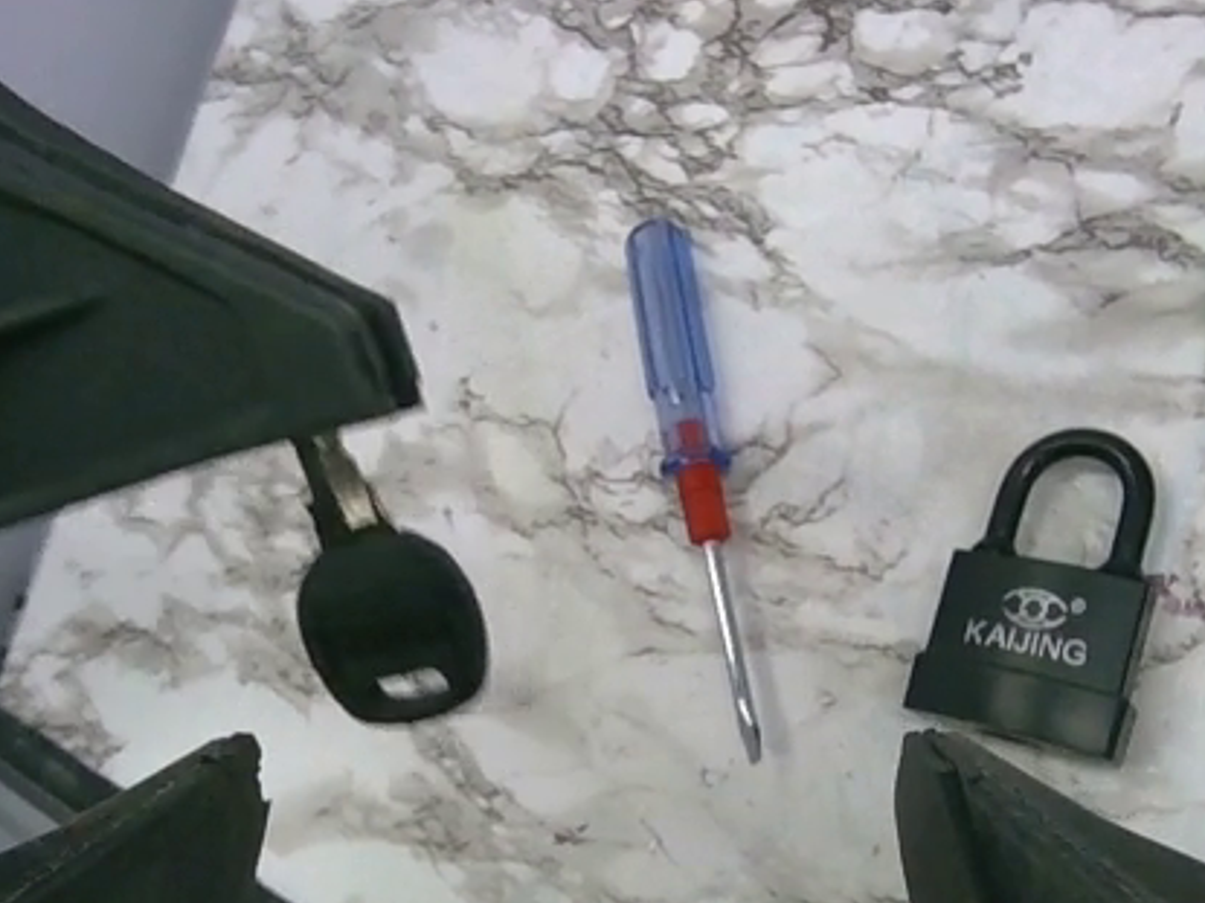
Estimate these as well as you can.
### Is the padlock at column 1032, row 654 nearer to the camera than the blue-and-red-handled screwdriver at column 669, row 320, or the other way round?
The padlock

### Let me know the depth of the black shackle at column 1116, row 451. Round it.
Roughly 31 centimetres

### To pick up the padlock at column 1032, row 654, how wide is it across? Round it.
Roughly 5 centimetres

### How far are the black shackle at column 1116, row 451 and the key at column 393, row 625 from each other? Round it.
Roughly 23 centimetres

